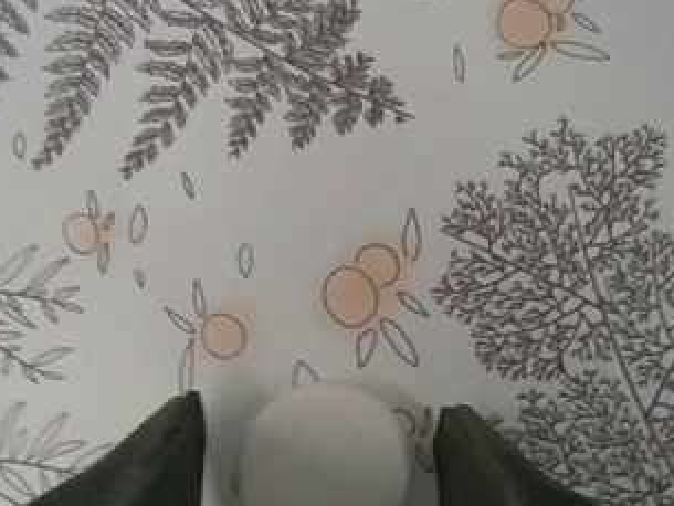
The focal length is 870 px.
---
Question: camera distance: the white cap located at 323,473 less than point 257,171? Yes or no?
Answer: yes

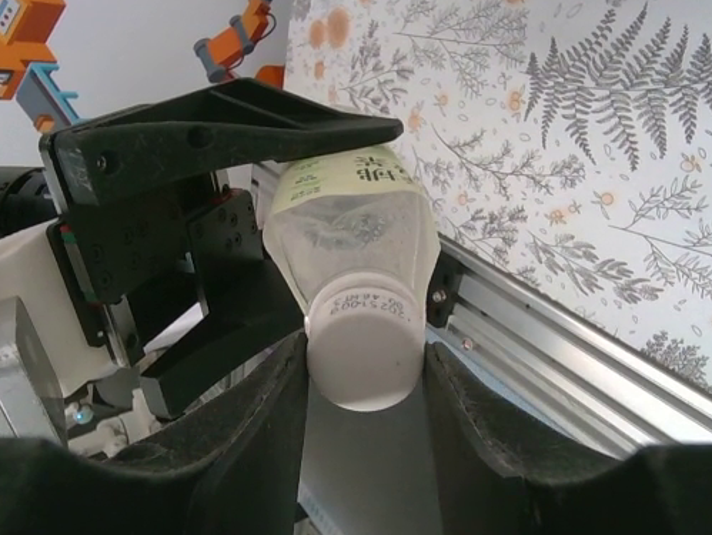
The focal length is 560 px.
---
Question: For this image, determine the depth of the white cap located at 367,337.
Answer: 13.7 cm

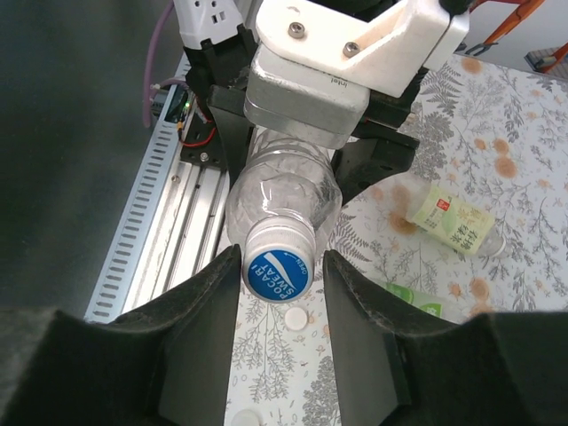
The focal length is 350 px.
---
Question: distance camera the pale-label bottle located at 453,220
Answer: 47.0 cm

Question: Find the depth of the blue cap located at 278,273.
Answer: 14.2 cm

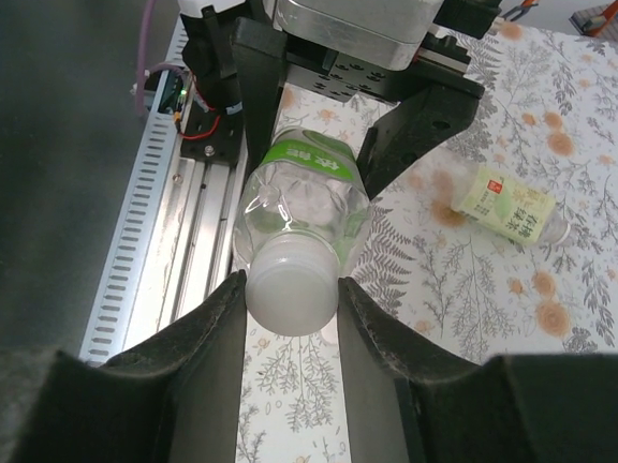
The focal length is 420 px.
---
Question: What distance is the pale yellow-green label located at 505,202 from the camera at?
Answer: 49.0 cm

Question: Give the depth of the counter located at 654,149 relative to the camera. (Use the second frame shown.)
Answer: 35.3 cm

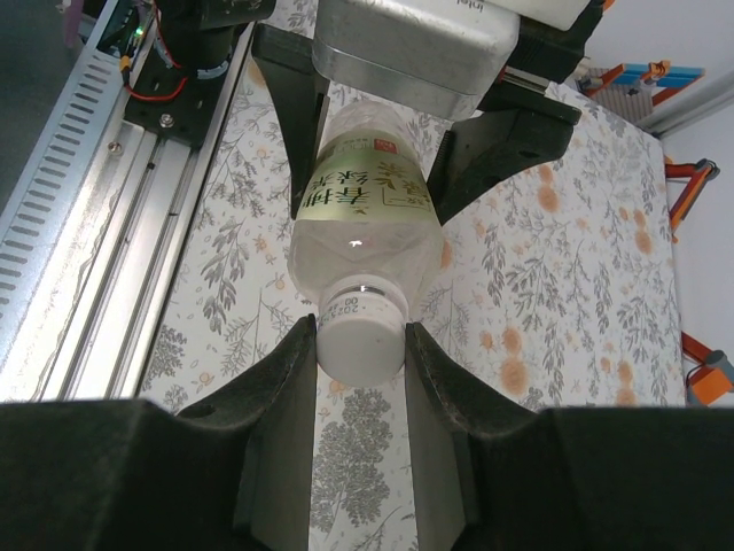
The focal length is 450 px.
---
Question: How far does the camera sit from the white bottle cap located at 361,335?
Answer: 12.8 cm

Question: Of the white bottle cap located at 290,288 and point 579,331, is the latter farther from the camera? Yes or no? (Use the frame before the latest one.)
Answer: yes

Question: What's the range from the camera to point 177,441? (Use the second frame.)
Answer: 7.8 cm

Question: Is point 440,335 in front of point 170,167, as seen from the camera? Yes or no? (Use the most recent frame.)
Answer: no

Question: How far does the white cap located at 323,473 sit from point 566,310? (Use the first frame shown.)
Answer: 5.2 cm

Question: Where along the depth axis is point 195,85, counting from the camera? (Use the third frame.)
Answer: 43.5 cm

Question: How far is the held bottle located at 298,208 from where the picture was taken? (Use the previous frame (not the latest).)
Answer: 17.1 cm

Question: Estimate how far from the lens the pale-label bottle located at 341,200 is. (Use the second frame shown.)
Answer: 17.7 cm

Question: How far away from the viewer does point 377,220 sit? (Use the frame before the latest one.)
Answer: 51.6 cm

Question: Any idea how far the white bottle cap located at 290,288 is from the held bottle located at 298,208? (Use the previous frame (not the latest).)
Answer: 4.3 cm

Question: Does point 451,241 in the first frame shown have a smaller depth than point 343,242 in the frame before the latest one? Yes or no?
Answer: yes

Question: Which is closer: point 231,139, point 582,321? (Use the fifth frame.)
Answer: point 231,139

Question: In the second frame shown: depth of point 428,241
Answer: 18.0 cm

